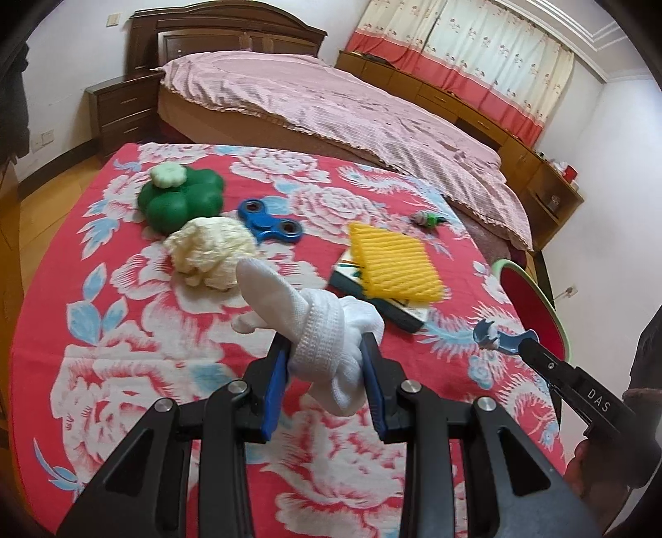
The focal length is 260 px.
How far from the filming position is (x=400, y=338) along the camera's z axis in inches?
8.01

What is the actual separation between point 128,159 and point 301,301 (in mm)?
357

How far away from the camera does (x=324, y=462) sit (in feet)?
0.418

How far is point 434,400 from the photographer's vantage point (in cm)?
6.7

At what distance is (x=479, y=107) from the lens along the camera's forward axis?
2.145 metres

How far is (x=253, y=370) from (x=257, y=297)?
1.30 inches

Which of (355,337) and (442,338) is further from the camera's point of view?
(442,338)

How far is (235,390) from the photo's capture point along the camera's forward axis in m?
0.073

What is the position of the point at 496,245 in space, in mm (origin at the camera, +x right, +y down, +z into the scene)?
(508, -85, 642)

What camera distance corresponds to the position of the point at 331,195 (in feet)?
1.016

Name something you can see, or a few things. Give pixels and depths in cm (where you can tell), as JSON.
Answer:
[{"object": "yellow foam net", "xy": [393, 265]}, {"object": "green flower-shaped toy", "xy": [180, 199], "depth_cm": 19.4}, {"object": "red flowered tablecloth", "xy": [166, 373], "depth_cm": 13.2}, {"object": "crumpled cream paper ball", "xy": [209, 248], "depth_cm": 16.1}, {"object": "blue fidget spinner", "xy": [269, 219], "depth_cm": 23.3}, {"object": "knotted white sock", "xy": [327, 327], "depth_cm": 9.8}]

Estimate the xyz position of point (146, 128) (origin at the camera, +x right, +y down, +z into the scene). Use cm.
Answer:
(-107.0, -85.5, 102.6)

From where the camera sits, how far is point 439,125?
1.375 meters

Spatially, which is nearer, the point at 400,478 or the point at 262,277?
the point at 262,277

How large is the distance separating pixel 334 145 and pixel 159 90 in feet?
3.844

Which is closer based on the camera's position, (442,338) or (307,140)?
(442,338)

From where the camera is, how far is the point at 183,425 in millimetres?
61

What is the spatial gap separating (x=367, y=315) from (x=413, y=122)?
1359mm
